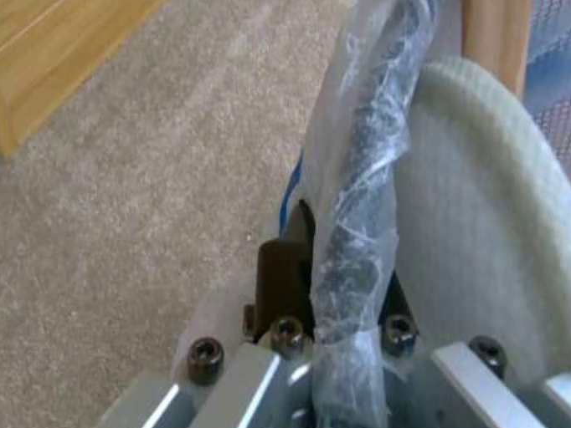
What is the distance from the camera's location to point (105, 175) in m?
0.429

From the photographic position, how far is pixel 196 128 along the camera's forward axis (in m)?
0.487

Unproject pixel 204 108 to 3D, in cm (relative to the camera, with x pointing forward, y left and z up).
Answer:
(50.5, 10.0, 9.8)

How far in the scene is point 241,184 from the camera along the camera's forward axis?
1.541 feet

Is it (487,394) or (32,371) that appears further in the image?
(32,371)

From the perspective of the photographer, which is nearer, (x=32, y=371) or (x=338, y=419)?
(x=338, y=419)

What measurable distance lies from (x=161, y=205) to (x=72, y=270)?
9.9 cm

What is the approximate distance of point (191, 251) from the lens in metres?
0.417

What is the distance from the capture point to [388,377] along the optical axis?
0.101 meters

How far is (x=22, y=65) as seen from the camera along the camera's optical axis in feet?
1.246

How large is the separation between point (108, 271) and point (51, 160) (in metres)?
0.117

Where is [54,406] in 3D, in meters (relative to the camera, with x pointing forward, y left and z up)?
(0.326, 0.193, -0.121)

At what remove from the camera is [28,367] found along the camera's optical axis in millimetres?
333

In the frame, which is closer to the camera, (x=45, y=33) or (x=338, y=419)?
(x=338, y=419)

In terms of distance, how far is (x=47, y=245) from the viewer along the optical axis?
0.381 metres

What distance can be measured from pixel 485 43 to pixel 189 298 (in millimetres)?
321

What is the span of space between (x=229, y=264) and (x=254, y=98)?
190mm
